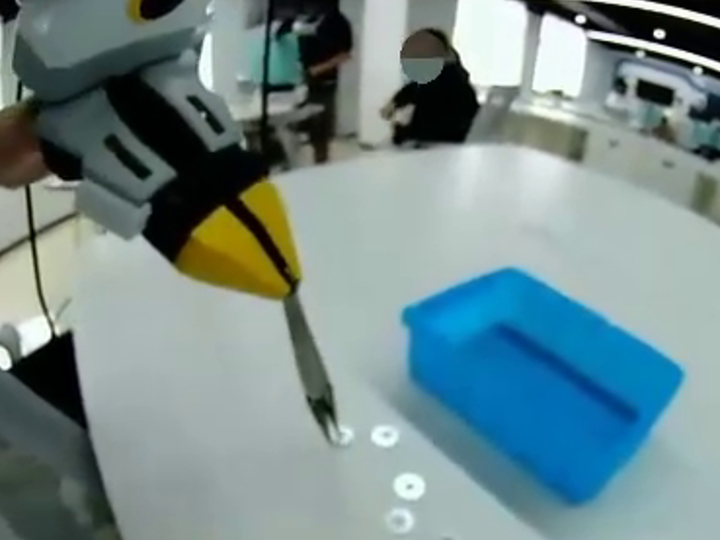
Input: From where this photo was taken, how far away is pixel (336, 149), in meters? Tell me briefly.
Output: Somewhere near 4.24 metres.
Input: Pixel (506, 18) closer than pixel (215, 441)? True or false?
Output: False.
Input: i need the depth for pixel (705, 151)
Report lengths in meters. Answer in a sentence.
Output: Its depth is about 3.69 metres.
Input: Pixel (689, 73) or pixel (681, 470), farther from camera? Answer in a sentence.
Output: Pixel (689, 73) is more distant.
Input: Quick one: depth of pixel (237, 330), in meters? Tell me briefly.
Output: Looks like 0.35 metres.
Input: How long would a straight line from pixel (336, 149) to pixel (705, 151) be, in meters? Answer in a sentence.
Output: They're about 4.42 metres apart.
